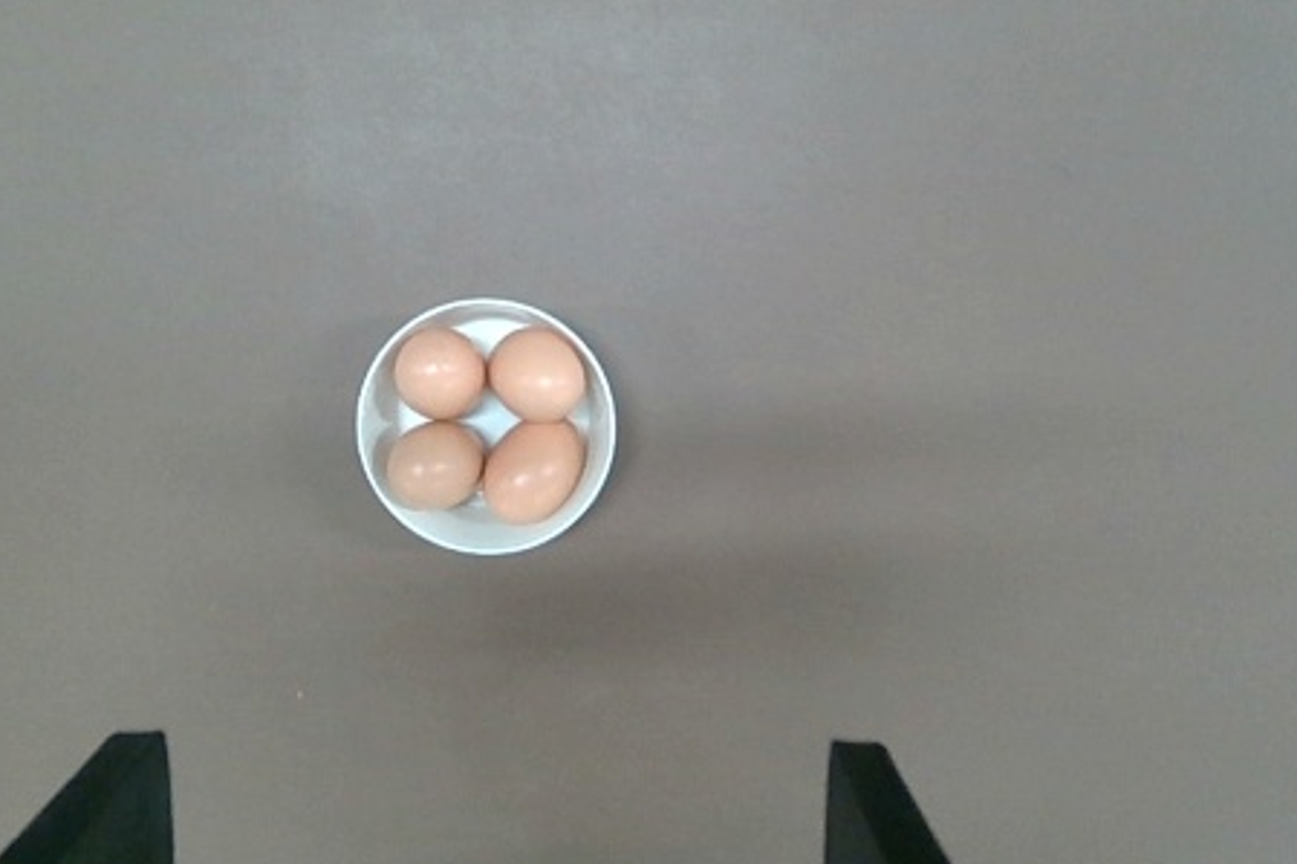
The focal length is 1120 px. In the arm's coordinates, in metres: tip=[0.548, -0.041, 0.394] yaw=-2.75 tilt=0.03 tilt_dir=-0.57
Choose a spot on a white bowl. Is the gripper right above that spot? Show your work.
White bowl: pixel (469, 527)
Going straight down, the gripper lands at: (566, 419)
Error right in the image: about -0.048 m
Error up in the image: about -0.053 m
Image right, in the arm's axes = (cos(yaw), sin(yaw)) = (cos(-2.75), sin(-2.75)) = (-0.924, -0.382)
Image up, in the arm's axes = (-sin(yaw), cos(yaw)) = (0.382, -0.924)
Move = error right * image right + error up * image up = -0.048 * (-0.924, -0.382) + (-0.053) * (0.382, -0.924) = (0.024, 0.067) m
New position = tip + move = (0.548, -0.041) + (0.024, 0.067) = (0.572, 0.026) m
Distance to move = sqrt(0.024^2 + 0.067^2) = 0.071 m
Lined up (within 0.02 m)? 0.071 >= 0.02, so no
